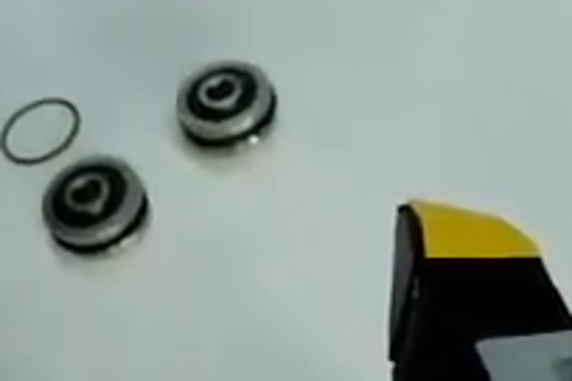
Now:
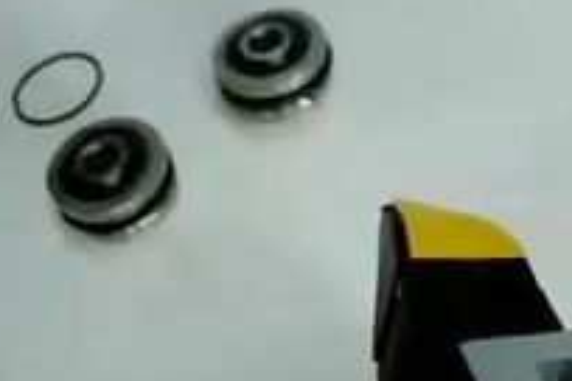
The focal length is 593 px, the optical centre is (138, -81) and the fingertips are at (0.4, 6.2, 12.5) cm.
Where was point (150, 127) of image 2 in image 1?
[125, 164]
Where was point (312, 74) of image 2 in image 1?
[260, 117]
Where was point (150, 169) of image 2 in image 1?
[127, 199]
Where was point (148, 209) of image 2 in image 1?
[127, 232]
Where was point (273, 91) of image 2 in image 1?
[228, 132]
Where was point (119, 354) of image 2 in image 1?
[113, 353]
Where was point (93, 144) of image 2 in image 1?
[79, 180]
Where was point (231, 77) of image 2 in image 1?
[192, 121]
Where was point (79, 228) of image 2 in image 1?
[70, 249]
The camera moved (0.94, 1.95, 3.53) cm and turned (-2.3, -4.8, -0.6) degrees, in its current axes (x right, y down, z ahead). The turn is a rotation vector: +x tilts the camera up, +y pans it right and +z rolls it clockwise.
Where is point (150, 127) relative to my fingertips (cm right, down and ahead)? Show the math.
Same point in image 1: (125, 164)
Lens distortion: significant, but it mostly cancels in the depth
With the camera's turn undone = (125, 164) rotated by (2.3, 4.8, 0.6) degrees = (172, 137)
Parallax in x = 172 − 150 = 22 px
Pixels from centre = 172 − 138 = 34 px
Depth = (focal length × move right − pixels from centre × move ahead) ÷ parallax = (593 × 0.94 − 34 × 3.53) ÷ 22 = (557.42 − 120.02) ÷ 22 = 437.4 ÷ 22 = 19.9 cm
Right of the camera ≈ 0.4 cm
Down from the camera ≈ 7.3 cm
From the fingertips = (right, down, depth) − fingertips = (0.4, 7.3, 19.9) − (0.4, 6.2, 12.5) = (0.0, 1.1, 7.4) cm
Between the fingers? no
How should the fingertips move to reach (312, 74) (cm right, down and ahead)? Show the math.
Same point in image 1: (260, 117)
Lens distortion: too large to triangulate
Estimated depth ≈ 18.8 cm
Right of the camera ≈ 5.8 cm
Down from the camera ≈ 5.2 cm
From the fingertips = (right, down, depth) − fingertips = (5.8, 5.2, 18.8) − (0.4, 6.2, 12.5) = (5.4, -1.0, 6.3) cm
Between the fingers? no
